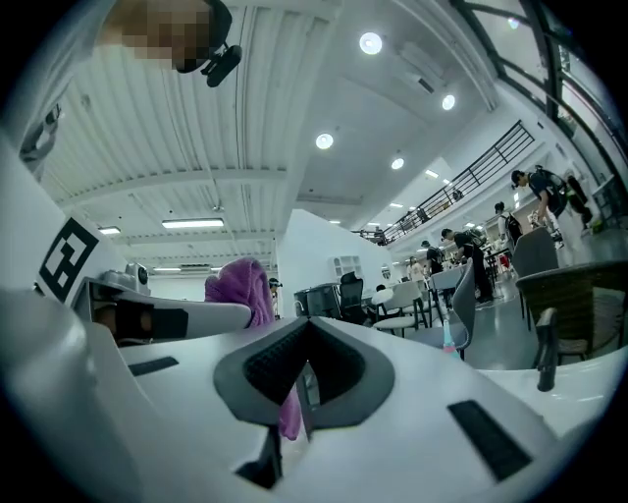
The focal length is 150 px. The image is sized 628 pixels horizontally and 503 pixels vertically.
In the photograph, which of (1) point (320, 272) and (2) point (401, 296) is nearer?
(2) point (401, 296)

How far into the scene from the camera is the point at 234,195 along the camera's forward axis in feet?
7.143

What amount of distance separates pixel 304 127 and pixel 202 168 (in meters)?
1.431

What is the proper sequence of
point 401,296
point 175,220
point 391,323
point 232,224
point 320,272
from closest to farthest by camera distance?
point 391,323
point 401,296
point 175,220
point 232,224
point 320,272

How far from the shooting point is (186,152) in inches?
50.40

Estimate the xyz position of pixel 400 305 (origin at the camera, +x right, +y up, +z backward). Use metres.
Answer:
(0.972, -0.640, -1.396)

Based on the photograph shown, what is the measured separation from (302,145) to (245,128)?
65.3cm

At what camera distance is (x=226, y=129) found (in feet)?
3.933

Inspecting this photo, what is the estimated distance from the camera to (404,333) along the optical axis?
66.18 inches

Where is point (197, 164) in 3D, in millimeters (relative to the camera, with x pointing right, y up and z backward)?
(-1461, 1050, -1487)

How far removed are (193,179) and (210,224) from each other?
896 mm

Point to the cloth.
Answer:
(240, 286)

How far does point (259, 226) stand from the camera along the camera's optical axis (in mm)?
3192

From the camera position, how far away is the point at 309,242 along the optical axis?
363.3 centimetres

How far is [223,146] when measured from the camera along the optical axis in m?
1.382

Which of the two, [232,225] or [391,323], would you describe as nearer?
[391,323]

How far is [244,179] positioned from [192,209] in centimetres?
138.3

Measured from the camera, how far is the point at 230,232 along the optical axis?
3.026 metres
